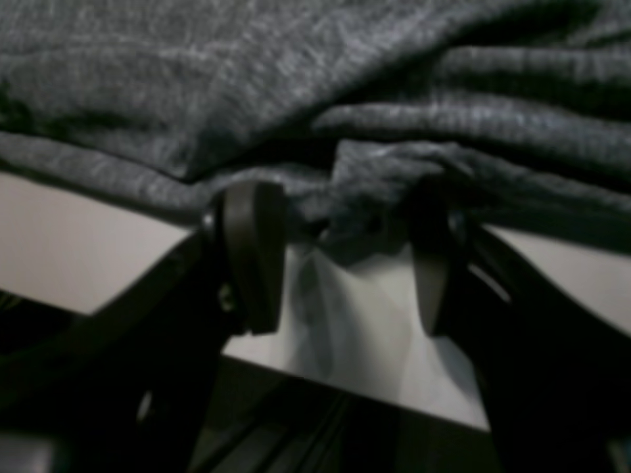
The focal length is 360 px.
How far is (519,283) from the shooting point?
6.4cm

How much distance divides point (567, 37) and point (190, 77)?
10.5cm

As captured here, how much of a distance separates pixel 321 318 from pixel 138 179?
76mm

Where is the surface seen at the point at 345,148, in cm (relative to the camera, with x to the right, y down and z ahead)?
(0.8, -2.4, 9.8)

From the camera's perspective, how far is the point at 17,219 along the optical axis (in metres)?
0.16

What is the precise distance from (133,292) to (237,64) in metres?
0.06

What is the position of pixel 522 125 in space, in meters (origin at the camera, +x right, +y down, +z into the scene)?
(0.050, -0.027, 0.082)

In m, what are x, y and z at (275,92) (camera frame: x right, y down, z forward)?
(-0.010, -0.038, 0.097)

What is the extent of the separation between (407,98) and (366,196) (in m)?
0.03

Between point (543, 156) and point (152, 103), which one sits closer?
point (543, 156)

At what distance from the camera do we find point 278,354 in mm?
122

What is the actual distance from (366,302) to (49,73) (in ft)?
0.43

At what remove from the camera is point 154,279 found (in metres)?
0.07

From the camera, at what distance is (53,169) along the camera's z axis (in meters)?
0.14

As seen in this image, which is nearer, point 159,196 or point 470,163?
point 470,163

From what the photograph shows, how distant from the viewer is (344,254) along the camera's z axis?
10.9 centimetres

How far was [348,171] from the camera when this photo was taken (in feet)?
0.31

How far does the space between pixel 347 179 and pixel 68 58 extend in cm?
10.5

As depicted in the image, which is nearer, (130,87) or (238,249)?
(238,249)

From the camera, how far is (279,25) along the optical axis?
0.319 ft

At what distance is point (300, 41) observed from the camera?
9.6 centimetres
